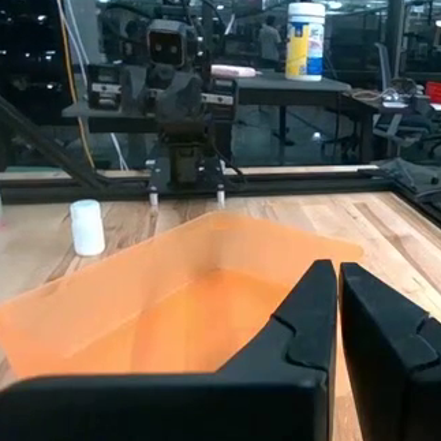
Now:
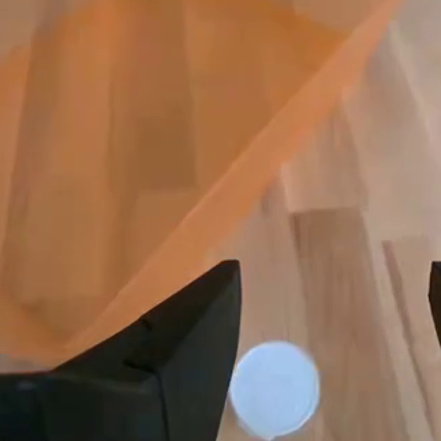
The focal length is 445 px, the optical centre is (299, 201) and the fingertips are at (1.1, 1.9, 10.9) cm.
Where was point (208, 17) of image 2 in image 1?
[245, 297]
